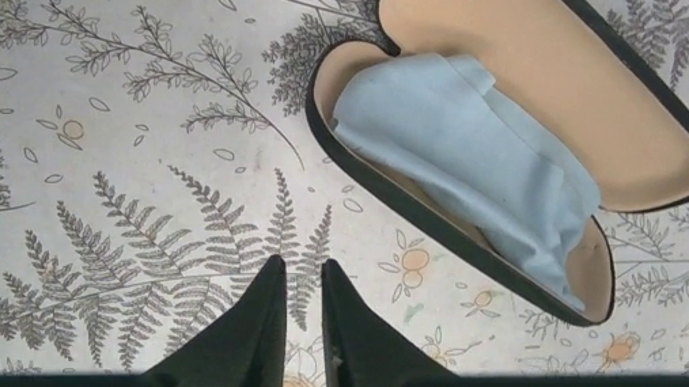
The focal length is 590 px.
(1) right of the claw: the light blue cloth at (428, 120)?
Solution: Yes.
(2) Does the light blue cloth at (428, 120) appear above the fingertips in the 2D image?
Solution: Yes.
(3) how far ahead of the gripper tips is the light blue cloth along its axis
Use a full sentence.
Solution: The along-axis distance from the fingertips to the light blue cloth works out to 85 mm.
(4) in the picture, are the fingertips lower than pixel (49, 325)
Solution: No.
